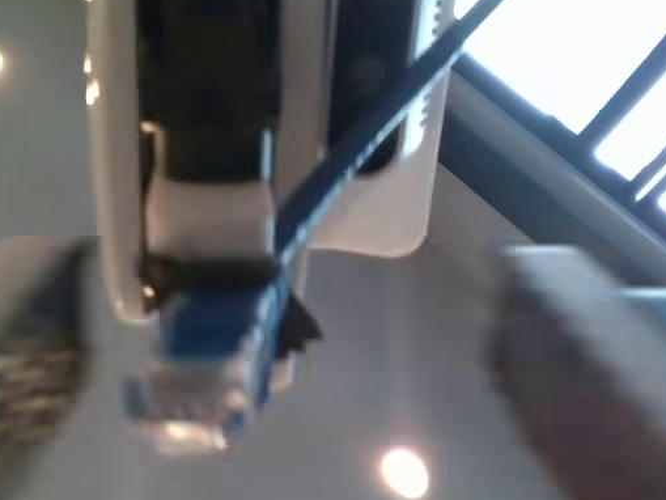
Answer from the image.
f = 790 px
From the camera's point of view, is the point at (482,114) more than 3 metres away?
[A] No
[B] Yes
A

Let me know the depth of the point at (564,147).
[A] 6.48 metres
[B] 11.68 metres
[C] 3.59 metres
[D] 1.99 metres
D

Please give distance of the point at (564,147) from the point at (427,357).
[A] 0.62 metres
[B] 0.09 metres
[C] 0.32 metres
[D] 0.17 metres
A

